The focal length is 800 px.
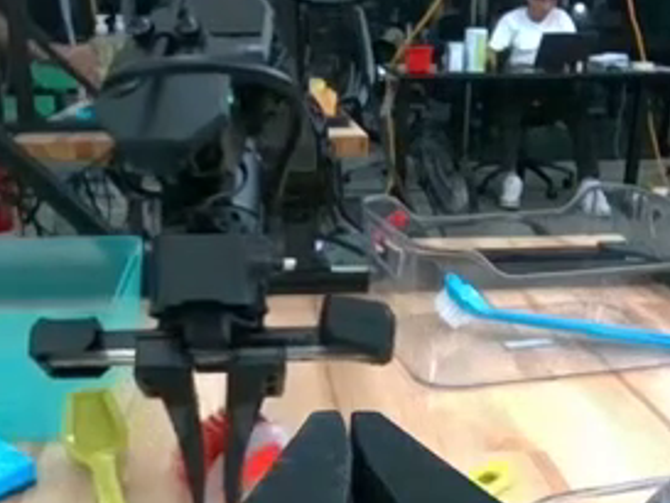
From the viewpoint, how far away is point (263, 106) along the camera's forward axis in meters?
0.438

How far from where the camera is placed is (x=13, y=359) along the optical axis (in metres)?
0.459

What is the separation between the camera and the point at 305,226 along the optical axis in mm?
746

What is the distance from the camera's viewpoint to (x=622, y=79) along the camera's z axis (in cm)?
411.6

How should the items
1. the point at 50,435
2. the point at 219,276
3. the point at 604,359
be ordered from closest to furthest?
the point at 219,276
the point at 50,435
the point at 604,359

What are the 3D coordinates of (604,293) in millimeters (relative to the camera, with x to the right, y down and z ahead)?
(203, 32, 616)

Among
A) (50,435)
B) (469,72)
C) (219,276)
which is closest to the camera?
(219,276)

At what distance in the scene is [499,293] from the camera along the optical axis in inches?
22.99

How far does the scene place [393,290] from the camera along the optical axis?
623 millimetres

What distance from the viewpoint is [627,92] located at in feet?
14.248

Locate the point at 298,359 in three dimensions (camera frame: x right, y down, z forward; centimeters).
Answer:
(-1.9, 5.5, 40.6)

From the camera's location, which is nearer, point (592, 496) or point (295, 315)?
point (592, 496)

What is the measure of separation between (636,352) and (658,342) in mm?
18

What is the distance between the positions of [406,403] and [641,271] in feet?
0.716

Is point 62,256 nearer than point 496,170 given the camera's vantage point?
Yes

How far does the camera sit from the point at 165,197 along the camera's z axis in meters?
0.411

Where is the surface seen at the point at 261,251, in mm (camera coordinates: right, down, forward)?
(-35, 0, 373)

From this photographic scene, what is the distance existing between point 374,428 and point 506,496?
36.7 centimetres

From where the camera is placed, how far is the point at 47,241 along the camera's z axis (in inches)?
27.41

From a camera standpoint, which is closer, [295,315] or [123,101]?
[123,101]

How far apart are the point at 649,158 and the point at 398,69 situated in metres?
1.865

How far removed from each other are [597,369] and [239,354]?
322 millimetres

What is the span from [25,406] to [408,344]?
0.905 feet
